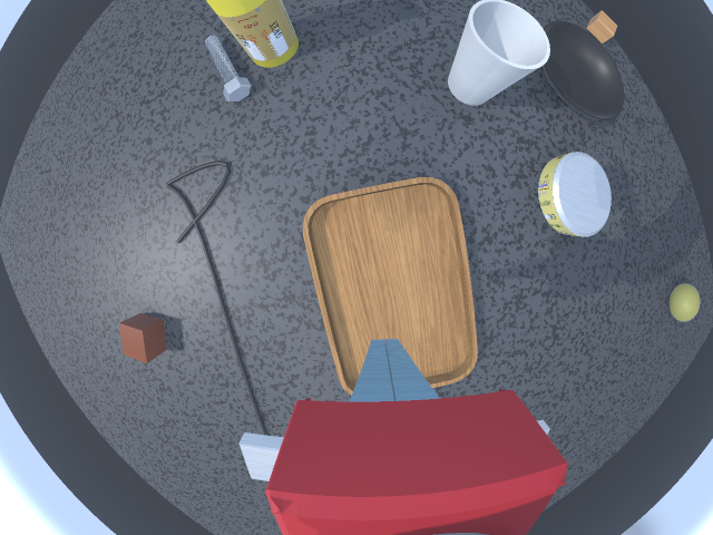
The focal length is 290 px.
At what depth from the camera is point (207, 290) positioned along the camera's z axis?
0.28m

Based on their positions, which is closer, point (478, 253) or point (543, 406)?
point (478, 253)

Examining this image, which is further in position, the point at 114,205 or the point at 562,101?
the point at 114,205

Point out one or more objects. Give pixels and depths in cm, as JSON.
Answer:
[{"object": "can", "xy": [575, 194], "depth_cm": 21.8}, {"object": "bolt", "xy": [233, 83], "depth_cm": 22.4}, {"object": "bottle", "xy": [260, 29], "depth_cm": 17.7}, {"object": "bowl", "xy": [583, 71], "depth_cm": 22.1}, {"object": "cup", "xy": [507, 40], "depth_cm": 17.2}, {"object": "tray", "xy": [394, 276], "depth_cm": 27.0}]

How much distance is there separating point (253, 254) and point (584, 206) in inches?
12.95

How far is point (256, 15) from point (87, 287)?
0.40m

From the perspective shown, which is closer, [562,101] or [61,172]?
[562,101]

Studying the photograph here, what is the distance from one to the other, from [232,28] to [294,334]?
292 mm

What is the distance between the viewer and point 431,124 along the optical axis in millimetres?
249

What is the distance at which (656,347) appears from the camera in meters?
0.27

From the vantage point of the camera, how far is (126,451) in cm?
34.4

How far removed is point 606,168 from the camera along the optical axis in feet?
0.80

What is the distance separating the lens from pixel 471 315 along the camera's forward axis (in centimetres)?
25.7

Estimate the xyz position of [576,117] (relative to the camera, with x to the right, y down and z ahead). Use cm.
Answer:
(25.0, -17.0, 23.6)

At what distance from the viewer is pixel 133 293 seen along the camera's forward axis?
0.948ft

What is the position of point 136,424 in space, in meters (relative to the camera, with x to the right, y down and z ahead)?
(-0.350, 0.249, 0.327)

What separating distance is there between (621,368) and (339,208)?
0.44 metres

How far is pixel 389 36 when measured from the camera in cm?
23.4
